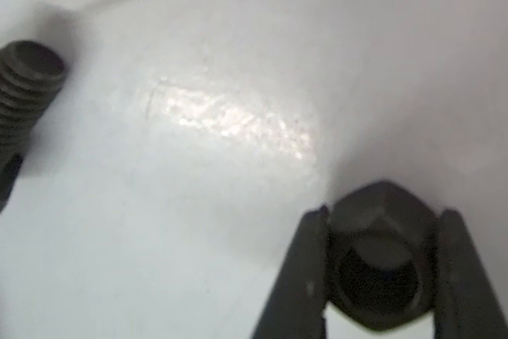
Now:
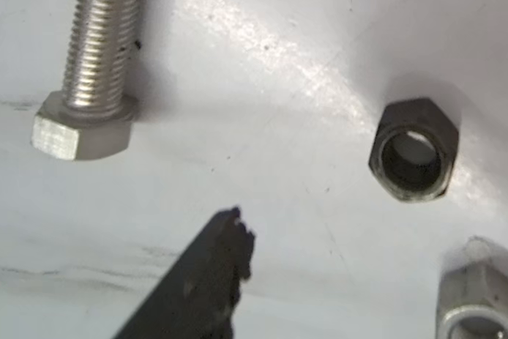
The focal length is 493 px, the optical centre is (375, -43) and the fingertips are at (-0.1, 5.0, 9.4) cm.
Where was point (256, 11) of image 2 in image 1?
[104, 316]
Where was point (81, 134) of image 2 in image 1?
out of view
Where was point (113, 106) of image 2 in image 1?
out of view
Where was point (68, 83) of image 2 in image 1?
out of view
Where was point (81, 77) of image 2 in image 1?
out of view
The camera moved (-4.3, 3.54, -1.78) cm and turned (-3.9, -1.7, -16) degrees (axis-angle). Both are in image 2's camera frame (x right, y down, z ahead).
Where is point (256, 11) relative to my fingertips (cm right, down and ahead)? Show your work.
Same point in image 1: (104, 316)
Lens distortion: small
With the camera's turn undone = (104, 316) rotated by (3.9, 1.7, 16) degrees = (54, 182)
Parallax in x = 54 - 256 = -202 px
Pixels from centre = 54 - 375 = -321 px
Depth = (focal length * move right - pixels from centre * move ahead) / parallax = (493 * (-4.3) - (-321) * (-1.78)) / (-202) = (-2119.9 - 571.38) / (-202) = -2691.28 / (-202) = 13.3 cm
Right of the camera = (x - centre x) * depth / focal length = (256 - 375) * 13.3 / 493 = -3.2 cm
Down from the camera = (y - centre y) * depth / focal length = (11 - (-43)) * 13.3 / 493 = 1.5 cm
From the fingertips = (right, down, depth) - fingertips = (-3.2, 1.5, 13.3) - (-0.1, 5.0, 9.4) = (-3.1, -3.5, 3.9) cm
Would the fingertips close on that exact spot? no
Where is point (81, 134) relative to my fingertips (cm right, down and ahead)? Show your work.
Same point in image 1: out of view, so can't triangulate
Depth ≈ 12.8 cm
Right of the camera ≈ -7.6 cm
Down from the camera ≈ 4.3 cm
From the fingertips = (right, down, depth) - fingertips = (-7.6, 4.3, 12.8) - (-0.1, 5.0, 9.4) = (-7.5, -0.7, 3.4) cm
Would the fingertips close on that exact spot? no
